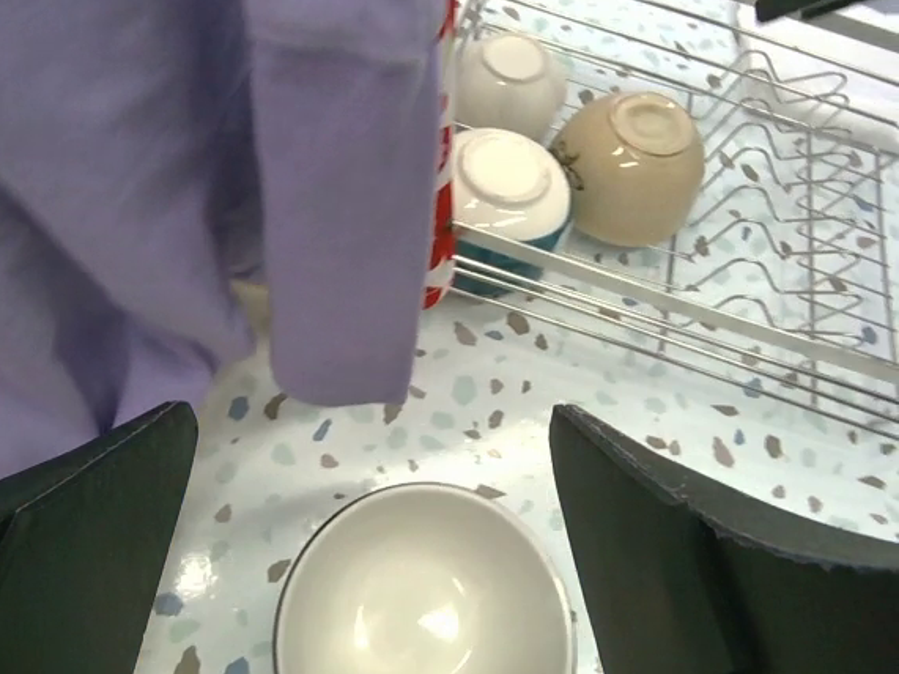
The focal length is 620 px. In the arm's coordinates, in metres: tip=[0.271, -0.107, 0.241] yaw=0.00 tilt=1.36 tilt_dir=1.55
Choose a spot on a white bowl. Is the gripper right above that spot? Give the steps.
White bowl: pixel (424, 586)
Going straight down, the gripper lands at: (353, 520)
Gap right in the picture ≈ 0.036 m
Gap up in the picture ≈ -0.020 m
Picture right, in the arm's axes = (cos(yaw), sin(yaw)) = (cos(0.00), sin(0.00)) = (1.000, 0.000)
Picture up, in the arm's axes = (-sin(yaw), cos(yaw)) = (0.000, 1.000)
Move = gap right × picture right + gap up × picture up = 0.036 × (1.000, 0.000) + (-0.020) × (0.000, 1.000) = (0.036, -0.020) m
New position = tip + move = (0.271, -0.107) + (0.036, -0.020) = (0.307, -0.127) m
Distance to move = √(0.036² + (-0.020)²) = 0.041 m
Lined up (within 0.02 m)? 0.041 ≥ 0.02, so no
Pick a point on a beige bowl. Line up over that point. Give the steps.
Beige bowl: pixel (627, 151)
Going straight down, the gripper lands at: (353, 520)
Gap right in the picture ≈ 0.172 m
Gap up in the picture ≈ 0.241 m
Picture right, in the arm's axes = (cos(yaw), sin(yaw)) = (cos(0.00), sin(0.00)) = (1.000, 0.000)
Picture up, in the arm's axes = (-sin(yaw), cos(yaw)) = (0.000, 1.000)
Move = gap right × picture right + gap up × picture up = 0.172 × (1.000, 0.000) + 0.241 × (0.000, 1.000) = (0.172, 0.241) m
New position = tip + move = (0.271, -0.107) + (0.172, 0.241) = (0.443, 0.134) m
Distance to move = √(0.172² + 0.241²) = 0.296 m
Lined up already (within 0.02 m)? 0.296 ≥ 0.02, so no
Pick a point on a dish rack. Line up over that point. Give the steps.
Dish rack: pixel (767, 298)
Going straight down, the gripper lands at: (353, 520)
Gap right in the picture ≈ 0.317 m
Gap up in the picture ≈ 0.193 m
Picture right, in the arm's axes = (cos(yaw), sin(yaw)) = (cos(0.00), sin(0.00)) = (1.000, 0.000)
Picture up, in the arm's axes = (-sin(yaw), cos(yaw)) = (0.000, 1.000)
Move = gap right × picture right + gap up × picture up = 0.317 × (1.000, 0.000) + 0.193 × (0.000, 1.000) = (0.317, 0.193) m
New position = tip + move = (0.271, -0.107) + (0.317, 0.193) = (0.588, 0.086) m
Distance to move = √(0.317² + 0.193²) = 0.371 m
Lined up already (within 0.02 m)? 0.371 ≥ 0.02, so no
